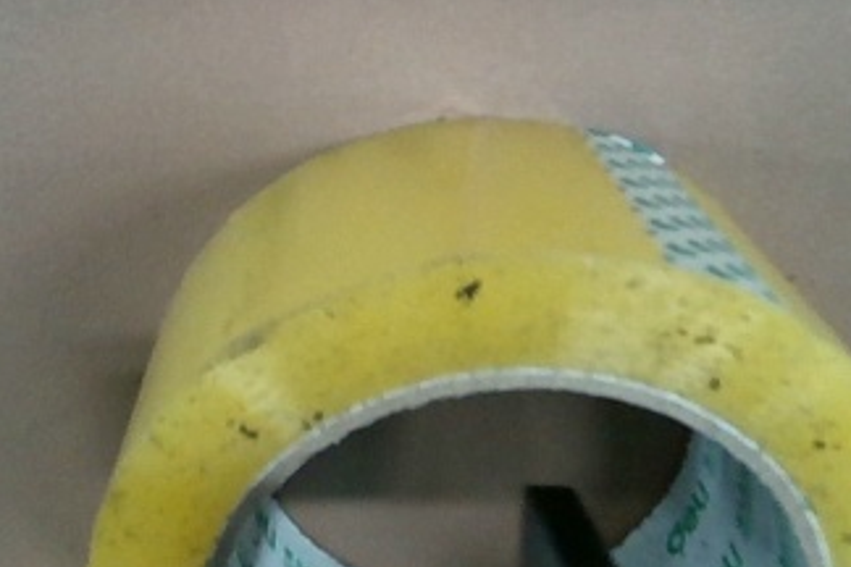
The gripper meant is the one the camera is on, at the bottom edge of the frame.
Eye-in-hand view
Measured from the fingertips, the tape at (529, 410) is 5 cm away.
